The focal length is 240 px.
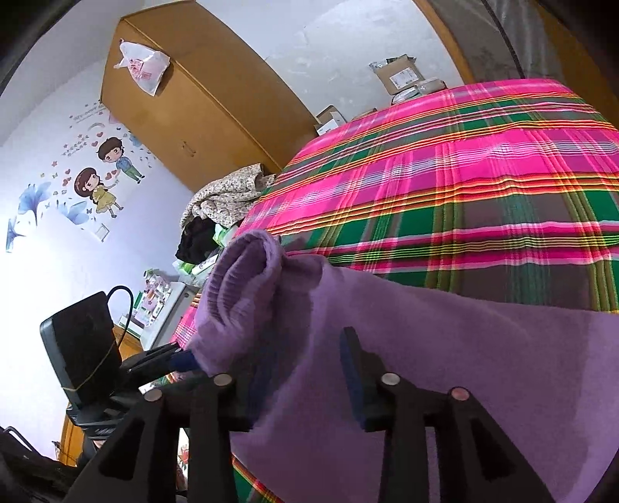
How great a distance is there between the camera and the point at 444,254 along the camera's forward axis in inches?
6.50

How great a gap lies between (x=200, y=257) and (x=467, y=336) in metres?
1.071

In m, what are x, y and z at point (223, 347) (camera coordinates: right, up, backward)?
(-0.065, -0.060, -0.172)

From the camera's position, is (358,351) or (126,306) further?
(126,306)

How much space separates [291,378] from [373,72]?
1.429 meters

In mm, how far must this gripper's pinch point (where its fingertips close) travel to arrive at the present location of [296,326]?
55

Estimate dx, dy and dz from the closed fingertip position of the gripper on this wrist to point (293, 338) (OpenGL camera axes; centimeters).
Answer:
(-1.1, -1.6, -4.9)

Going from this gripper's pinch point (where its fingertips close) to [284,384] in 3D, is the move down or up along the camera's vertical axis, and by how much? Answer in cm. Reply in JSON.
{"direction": "down", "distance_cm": 4.6}

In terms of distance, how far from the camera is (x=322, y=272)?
0.679ft

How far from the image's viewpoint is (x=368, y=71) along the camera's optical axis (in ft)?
3.000

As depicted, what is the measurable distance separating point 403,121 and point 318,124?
45.11 inches

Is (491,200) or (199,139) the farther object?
(199,139)

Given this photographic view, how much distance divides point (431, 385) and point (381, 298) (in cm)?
7.1

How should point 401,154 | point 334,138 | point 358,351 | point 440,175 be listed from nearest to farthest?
point 358,351
point 440,175
point 401,154
point 334,138

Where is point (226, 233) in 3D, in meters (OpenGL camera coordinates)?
(-0.315, 0.149, -0.893)

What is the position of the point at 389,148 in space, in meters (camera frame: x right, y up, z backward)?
(0.133, 0.196, -0.327)

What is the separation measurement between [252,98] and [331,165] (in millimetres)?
948

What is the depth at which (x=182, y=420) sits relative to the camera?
2.47 inches

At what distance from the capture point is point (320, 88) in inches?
44.08

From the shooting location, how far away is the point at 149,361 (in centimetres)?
18.0

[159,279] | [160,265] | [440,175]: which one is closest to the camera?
[440,175]

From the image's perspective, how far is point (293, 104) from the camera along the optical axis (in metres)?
1.195

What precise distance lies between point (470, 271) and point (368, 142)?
35.3 centimetres

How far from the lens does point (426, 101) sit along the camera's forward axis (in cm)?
36.5

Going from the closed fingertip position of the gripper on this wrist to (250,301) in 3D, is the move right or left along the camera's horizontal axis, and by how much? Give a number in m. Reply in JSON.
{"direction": "left", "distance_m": 0.046}

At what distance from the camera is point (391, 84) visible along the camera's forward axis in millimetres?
842

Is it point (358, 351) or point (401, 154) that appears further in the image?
point (401, 154)
